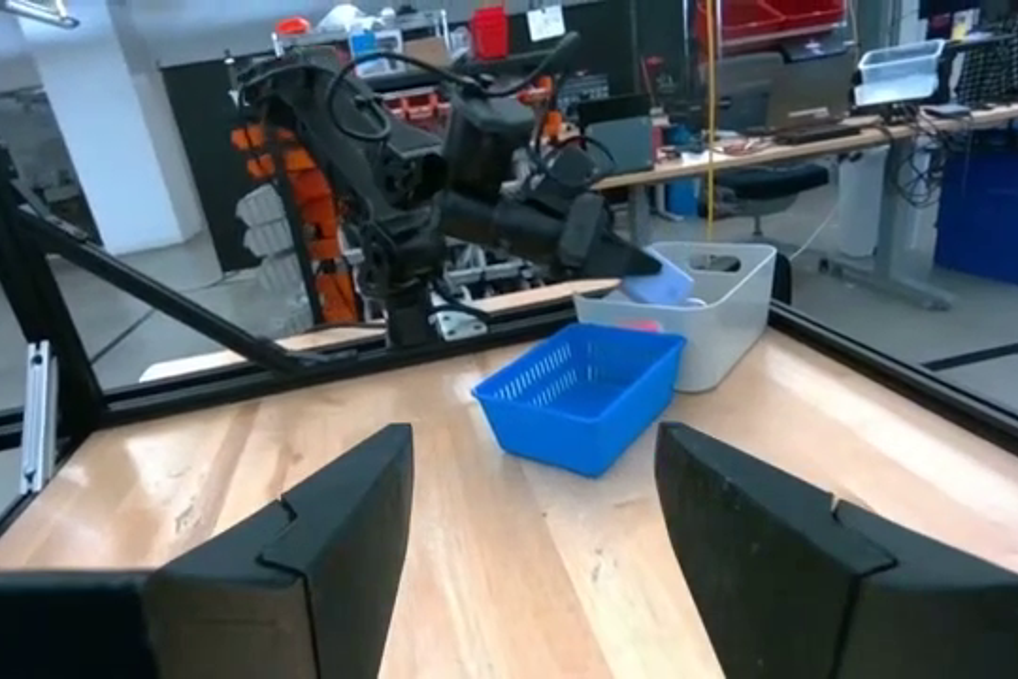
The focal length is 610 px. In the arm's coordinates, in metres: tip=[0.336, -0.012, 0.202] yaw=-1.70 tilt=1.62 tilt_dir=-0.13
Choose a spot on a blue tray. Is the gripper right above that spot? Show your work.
Blue tray: at (574, 398)
Spot straight below the gripper: below the picture
Error right in the picture ≈ 0.046 m
Error up in the picture ≈ 0.402 m
Picture right, in the arm's axes = (cos(yaw), sin(yaw)) = (cos(-1.70), sin(-1.70)) = (-0.129, -0.992)
Picture up, in the arm's axes = (-sin(yaw), cos(yaw)) = (0.992, -0.129)
Move = error right × picture right + error up × picture up = 0.046 × (-0.129, -0.992) + 0.402 × (0.992, -0.129) = (0.393, -0.097) m
Target = tip + move = (0.336, -0.012) + (0.393, -0.097) = (0.729, -0.109) m
Distance to move = √(0.393² + (-0.097)²) = 0.405 m
Lined up (within 0.02 m)? 0.405 ≥ 0.02, so no
